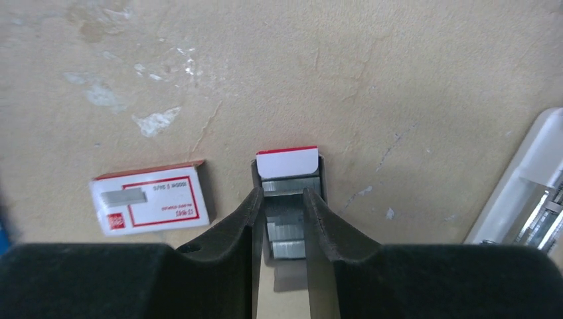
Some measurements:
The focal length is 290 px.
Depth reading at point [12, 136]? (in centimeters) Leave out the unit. 18.3
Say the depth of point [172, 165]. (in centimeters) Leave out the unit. 17.6
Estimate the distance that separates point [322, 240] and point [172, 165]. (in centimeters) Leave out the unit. 12.6
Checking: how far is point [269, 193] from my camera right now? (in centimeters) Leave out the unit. 17.1
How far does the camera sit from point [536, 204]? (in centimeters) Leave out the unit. 15.2
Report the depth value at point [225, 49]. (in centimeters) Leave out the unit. 16.4
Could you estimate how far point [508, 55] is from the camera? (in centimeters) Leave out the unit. 15.6
